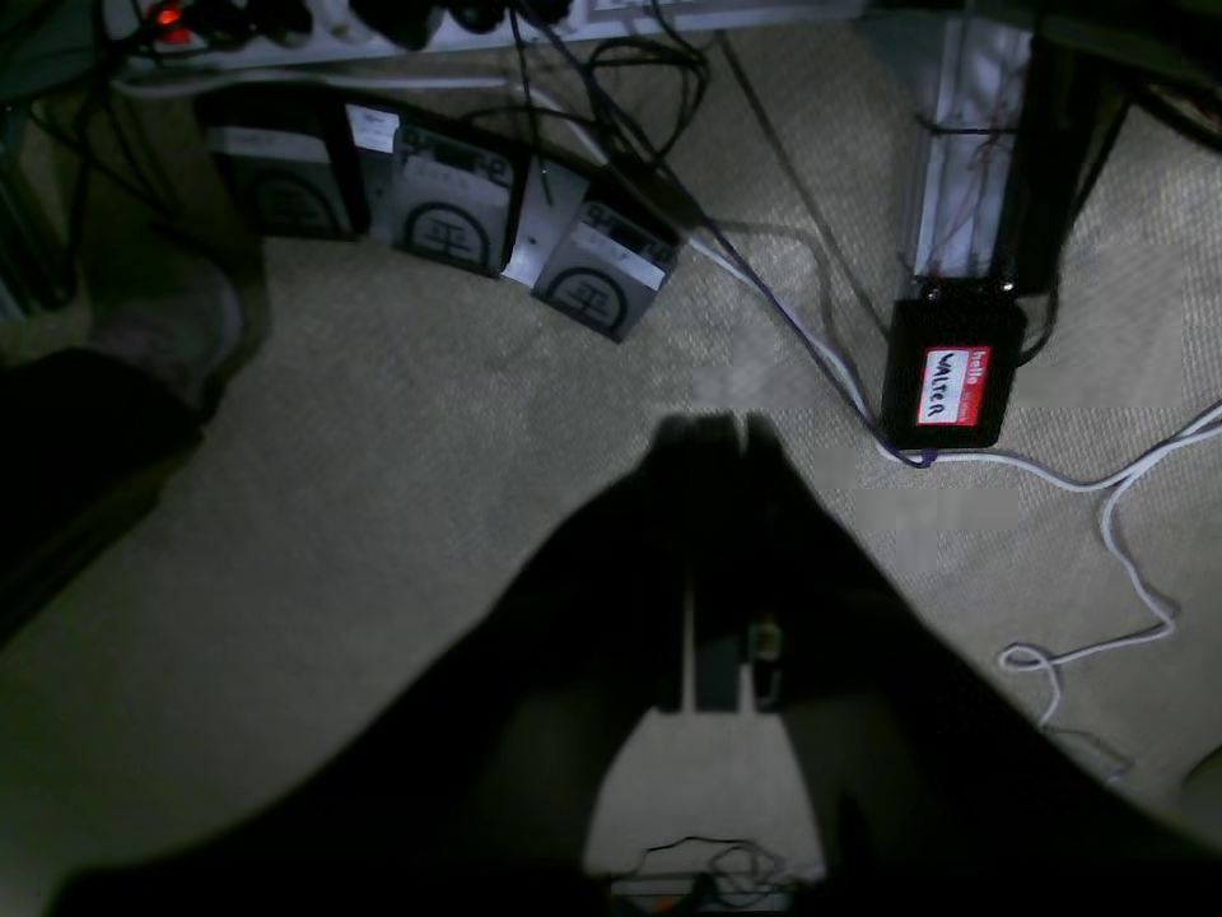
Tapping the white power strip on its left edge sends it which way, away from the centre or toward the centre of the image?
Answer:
Toward the centre
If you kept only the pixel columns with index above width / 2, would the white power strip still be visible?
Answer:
No
